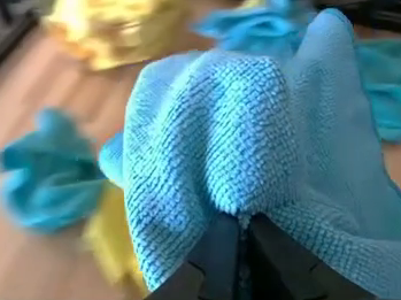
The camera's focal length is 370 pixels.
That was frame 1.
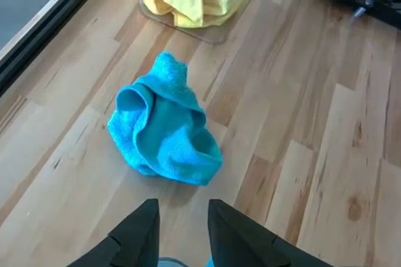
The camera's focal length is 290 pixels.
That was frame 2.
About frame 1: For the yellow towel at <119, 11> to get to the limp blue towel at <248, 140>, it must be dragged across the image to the right.
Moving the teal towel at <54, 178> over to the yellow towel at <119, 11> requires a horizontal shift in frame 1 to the right.
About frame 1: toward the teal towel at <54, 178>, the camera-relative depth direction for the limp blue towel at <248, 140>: farther
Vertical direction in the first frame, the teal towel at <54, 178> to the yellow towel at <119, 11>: up.
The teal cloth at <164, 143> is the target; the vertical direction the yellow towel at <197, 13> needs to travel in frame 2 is down.
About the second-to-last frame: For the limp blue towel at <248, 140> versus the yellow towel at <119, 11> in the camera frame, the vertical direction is down.
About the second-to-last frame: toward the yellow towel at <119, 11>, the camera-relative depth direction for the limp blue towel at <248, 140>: farther
